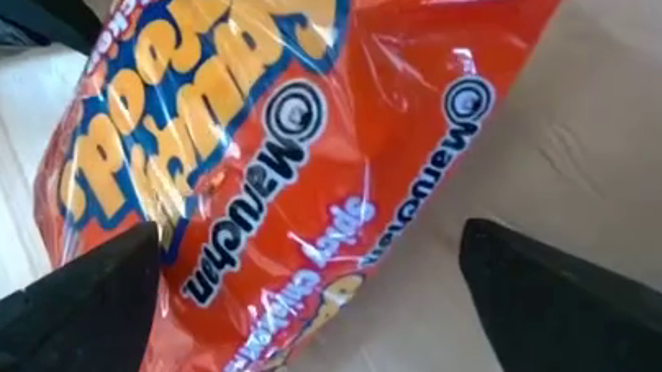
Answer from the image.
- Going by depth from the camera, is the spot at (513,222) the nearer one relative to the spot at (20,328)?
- Nope
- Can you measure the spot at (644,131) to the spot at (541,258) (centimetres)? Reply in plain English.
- Around 2.9 cm, point to point.
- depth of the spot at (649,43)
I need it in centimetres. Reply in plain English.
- I'd say 9.3 cm.
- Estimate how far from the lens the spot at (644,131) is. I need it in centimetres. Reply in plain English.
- Approximately 9.5 cm.
